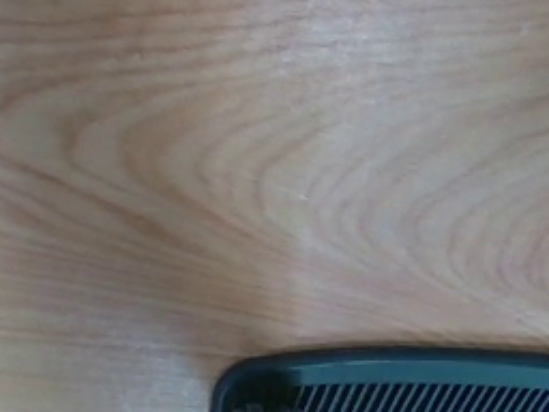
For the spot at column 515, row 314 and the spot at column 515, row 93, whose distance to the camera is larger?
The spot at column 515, row 314

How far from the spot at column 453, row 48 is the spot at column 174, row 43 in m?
Roughly 0.034 m

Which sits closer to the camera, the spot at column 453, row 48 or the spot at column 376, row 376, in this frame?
The spot at column 453, row 48

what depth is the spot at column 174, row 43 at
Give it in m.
Roughly 0.110 m

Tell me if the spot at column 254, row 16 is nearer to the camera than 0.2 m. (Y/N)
Y

